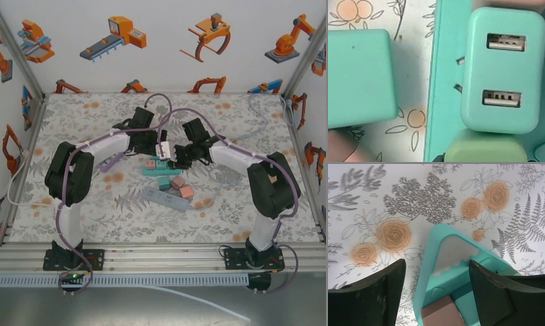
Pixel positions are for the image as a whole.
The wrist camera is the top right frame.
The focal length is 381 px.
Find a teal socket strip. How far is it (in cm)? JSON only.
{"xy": [441, 72], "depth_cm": 14.9}
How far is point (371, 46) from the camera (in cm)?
15.6
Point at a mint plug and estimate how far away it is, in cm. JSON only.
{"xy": [502, 72], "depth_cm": 11.5}
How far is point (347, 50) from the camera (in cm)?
15.6
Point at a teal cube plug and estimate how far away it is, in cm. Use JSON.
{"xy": [342, 76], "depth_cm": 15.6}
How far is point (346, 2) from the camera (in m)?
0.180
